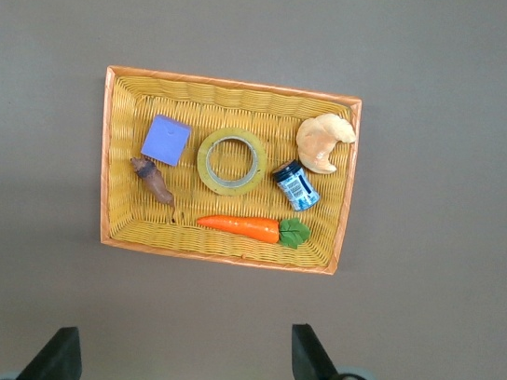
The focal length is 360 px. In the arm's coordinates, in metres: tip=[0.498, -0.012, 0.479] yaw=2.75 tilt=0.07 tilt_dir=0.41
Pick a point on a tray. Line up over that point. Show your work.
Tray: at (227, 86)
Spot straight below the gripper: (214, 192)
Gap right in the picture ≈ 0.022 m
Gap up in the picture ≈ 0.164 m
Picture right, in the arm's axes = (cos(yaw), sin(yaw)) = (cos(2.75), sin(2.75)) = (-0.924, 0.382)
Picture up, in the arm's axes = (-sin(yaw), cos(yaw)) = (-0.382, -0.924)
Move = gap right × picture right + gap up × picture up = 0.022 × (-0.924, 0.382) + 0.164 × (-0.382, -0.924) = (-0.083, -0.143) m
Target = tip + move = (0.498, -0.012) + (-0.083, -0.143) = (0.415, -0.155) m
Distance to move = √((-0.083)² + (-0.143)²) = 0.165 m
Already lined up (within 0.02 m)? 0.165 ≥ 0.02, so no
